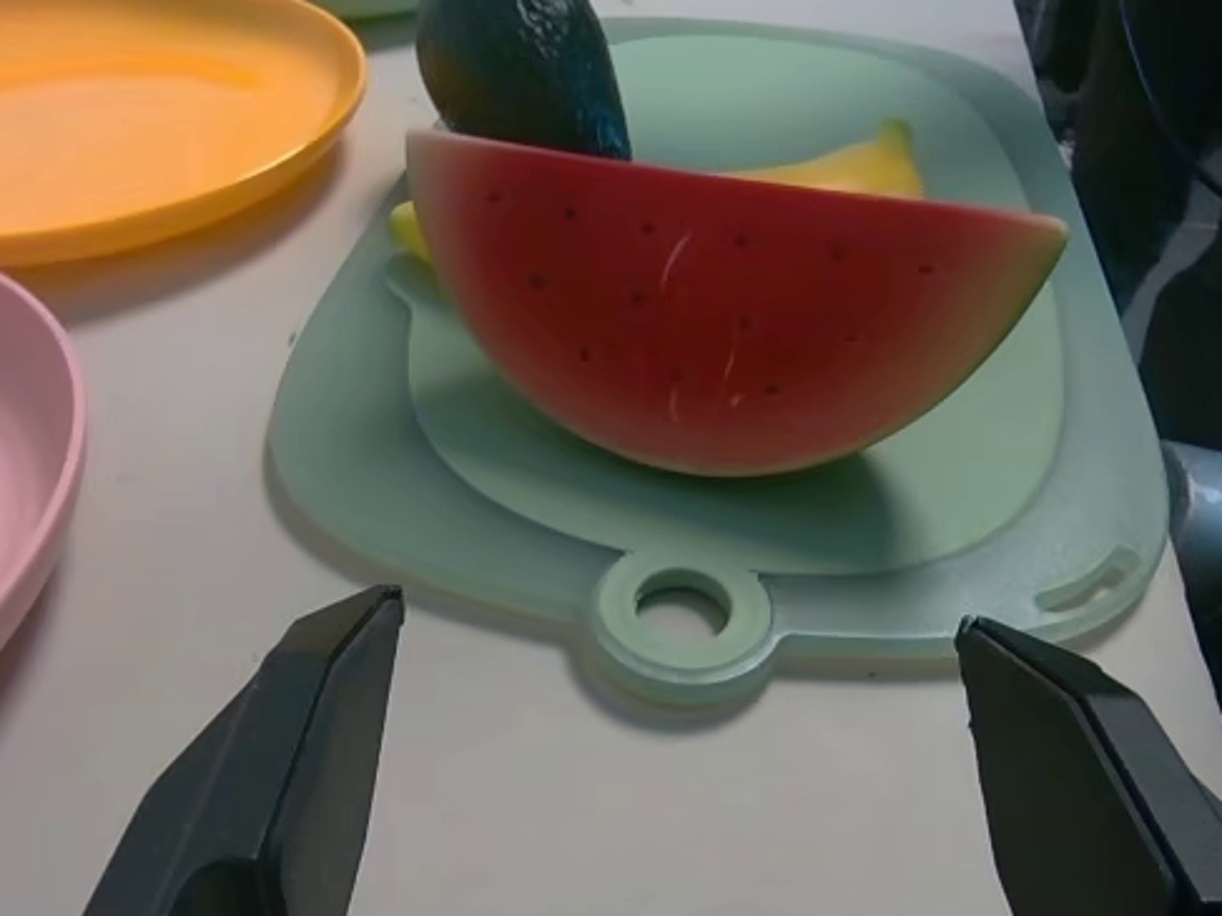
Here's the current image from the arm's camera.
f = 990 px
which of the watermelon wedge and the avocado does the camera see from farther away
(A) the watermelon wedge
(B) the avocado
B
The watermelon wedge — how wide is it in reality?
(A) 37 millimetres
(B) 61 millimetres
B
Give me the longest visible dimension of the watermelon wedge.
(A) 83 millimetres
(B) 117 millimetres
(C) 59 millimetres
B
